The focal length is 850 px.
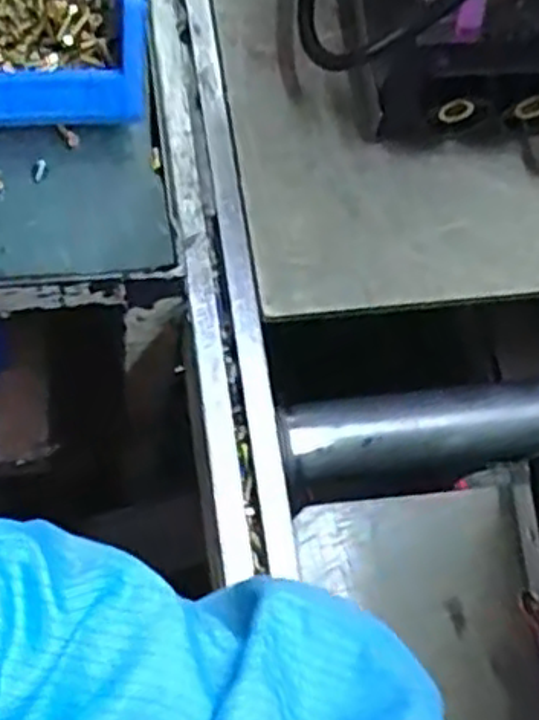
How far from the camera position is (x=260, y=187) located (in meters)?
0.548

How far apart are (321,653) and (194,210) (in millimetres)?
295

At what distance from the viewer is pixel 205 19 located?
0.583m

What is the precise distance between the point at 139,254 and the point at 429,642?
0.878 feet

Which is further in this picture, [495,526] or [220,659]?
[495,526]

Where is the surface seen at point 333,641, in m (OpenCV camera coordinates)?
(0.025, 0.115, 0.350)

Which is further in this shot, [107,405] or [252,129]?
[107,405]

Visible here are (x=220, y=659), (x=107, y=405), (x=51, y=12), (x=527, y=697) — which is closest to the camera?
(x=220, y=659)

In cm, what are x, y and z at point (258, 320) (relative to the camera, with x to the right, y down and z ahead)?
(-0.8, -2.3, 51.6)

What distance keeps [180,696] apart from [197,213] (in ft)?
1.046

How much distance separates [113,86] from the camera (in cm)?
49.8

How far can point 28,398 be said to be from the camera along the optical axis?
0.847 metres

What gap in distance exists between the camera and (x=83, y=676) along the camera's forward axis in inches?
11.82

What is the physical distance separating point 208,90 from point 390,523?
0.986ft

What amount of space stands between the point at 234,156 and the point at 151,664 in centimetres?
34.6

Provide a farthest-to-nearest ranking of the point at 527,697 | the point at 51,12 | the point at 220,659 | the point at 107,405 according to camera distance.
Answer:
the point at 107,405 → the point at 51,12 → the point at 527,697 → the point at 220,659

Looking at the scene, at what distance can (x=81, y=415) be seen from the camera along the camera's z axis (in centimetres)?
84.7

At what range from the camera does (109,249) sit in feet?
1.601

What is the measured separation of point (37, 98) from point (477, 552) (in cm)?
35.6

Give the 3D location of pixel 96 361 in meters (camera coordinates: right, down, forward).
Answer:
(-0.172, 0.002, 0.833)

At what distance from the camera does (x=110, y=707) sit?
0.296 meters

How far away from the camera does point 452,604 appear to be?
47.6 centimetres

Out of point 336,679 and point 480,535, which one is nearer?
point 336,679
